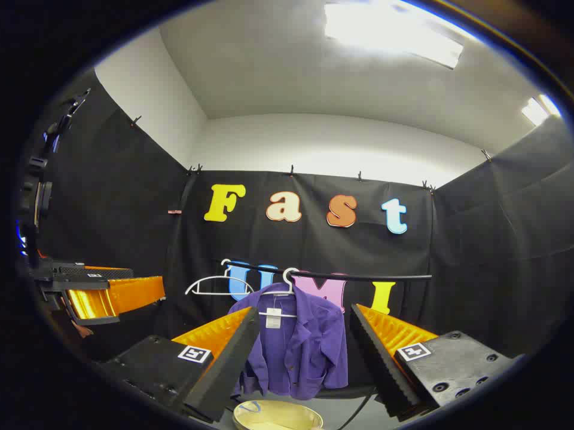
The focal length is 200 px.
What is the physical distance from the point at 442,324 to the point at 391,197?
3.377ft

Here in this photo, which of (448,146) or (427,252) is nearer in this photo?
(427,252)

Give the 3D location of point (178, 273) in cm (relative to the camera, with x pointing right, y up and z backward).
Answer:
(-73.9, -43.8, -107.8)

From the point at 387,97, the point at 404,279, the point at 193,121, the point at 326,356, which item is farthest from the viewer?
the point at 193,121

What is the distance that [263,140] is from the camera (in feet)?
6.399

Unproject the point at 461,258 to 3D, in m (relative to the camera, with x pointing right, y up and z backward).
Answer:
(0.995, -0.279, -0.719)

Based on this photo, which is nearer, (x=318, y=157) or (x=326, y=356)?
(x=326, y=356)

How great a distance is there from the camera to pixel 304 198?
1.230 metres

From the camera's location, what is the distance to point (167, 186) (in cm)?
115.5

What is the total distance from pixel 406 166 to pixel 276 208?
1.452 metres

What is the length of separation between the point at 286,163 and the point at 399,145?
131.9 centimetres

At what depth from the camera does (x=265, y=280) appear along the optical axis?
1.006 meters

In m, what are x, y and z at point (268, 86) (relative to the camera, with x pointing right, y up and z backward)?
(-0.249, 1.663, -1.699)

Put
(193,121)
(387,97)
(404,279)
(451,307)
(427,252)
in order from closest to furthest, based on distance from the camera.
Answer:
(404,279), (451,307), (427,252), (387,97), (193,121)

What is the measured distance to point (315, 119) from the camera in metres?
2.024

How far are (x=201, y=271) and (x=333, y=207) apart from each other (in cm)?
96.3

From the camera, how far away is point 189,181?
1362mm

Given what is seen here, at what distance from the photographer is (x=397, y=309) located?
2.824ft

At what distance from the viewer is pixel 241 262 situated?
107.5 centimetres

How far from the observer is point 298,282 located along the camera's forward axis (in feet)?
3.261

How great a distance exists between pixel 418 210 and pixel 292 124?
1719 mm

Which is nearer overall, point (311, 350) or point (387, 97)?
point (311, 350)

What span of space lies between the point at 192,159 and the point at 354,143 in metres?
1.845
